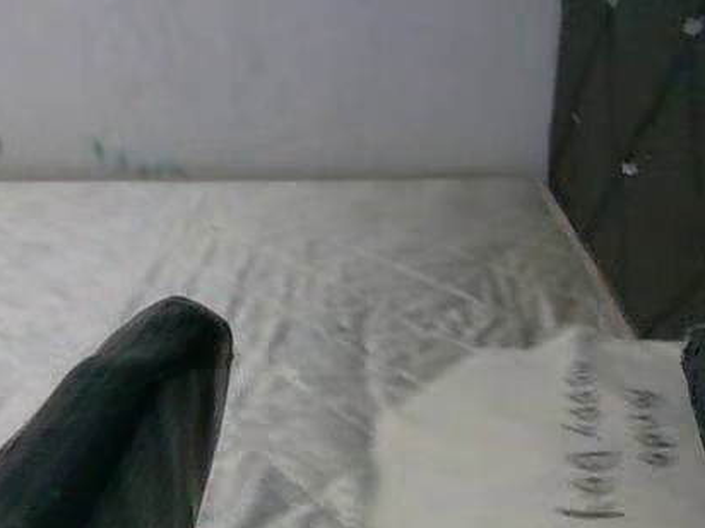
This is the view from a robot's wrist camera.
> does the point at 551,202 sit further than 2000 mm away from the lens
No
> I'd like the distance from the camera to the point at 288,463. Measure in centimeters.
65.3
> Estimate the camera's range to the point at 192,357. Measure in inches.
3.3
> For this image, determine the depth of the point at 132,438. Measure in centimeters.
6.7
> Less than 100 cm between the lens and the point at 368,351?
Yes
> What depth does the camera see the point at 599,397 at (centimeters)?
45.8
